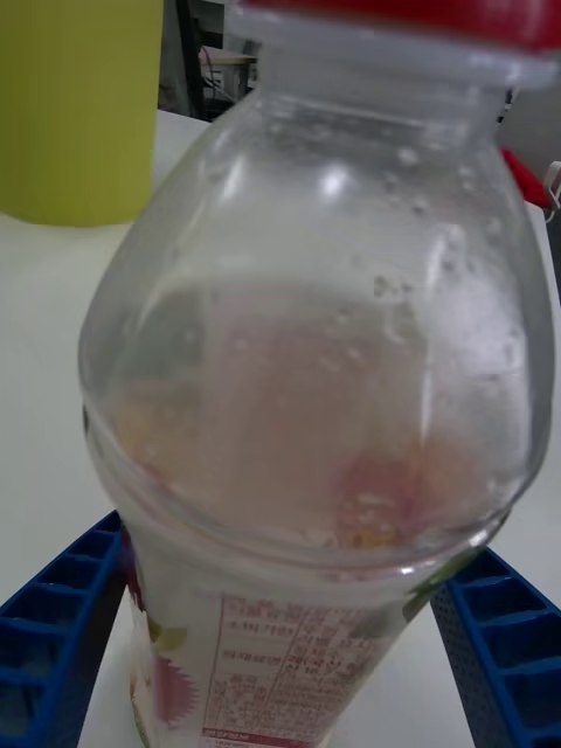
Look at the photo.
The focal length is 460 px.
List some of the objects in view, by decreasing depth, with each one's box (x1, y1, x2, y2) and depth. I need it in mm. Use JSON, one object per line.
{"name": "red object", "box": [503, 150, 552, 208], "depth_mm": 2190}
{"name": "yellow-green cylindrical container", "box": [0, 0, 164, 226], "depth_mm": 361}

